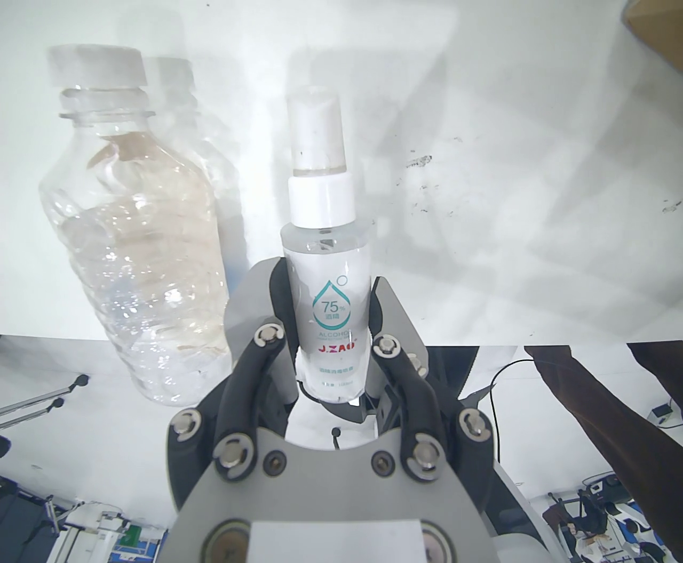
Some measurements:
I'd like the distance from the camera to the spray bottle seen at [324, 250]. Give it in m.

0.10 m

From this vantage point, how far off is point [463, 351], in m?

0.67 m

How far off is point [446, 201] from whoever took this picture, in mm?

143 mm

